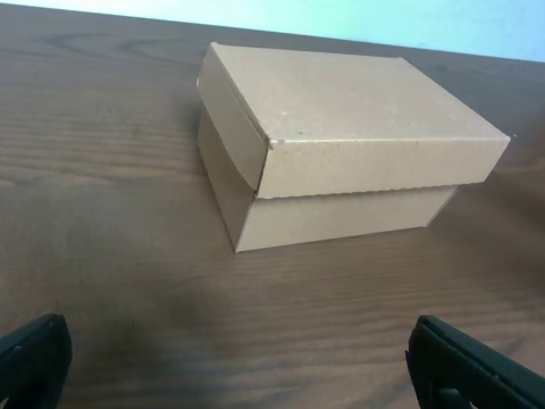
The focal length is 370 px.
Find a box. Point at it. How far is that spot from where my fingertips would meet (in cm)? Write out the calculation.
Where the fingertips would meet: at (232, 335), depth ~ 9.5 cm
Box: at (343, 145), depth ~ 21.9 cm
Forward = object depth - fingertip depth = 21.9 - 9.5 = 12.4 cm
Right of the fingertips ~ 6.5 cm
Down from the fingertips ~ -6.9 cm
Total distance = sqrt(forward**2 + right**2 + down**2) = sqrt(12.4**2 + 6.5**2 + (-6.9)**2) = 15.6 cm
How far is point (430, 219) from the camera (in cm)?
33.7
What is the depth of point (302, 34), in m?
0.624
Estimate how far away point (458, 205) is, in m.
0.378
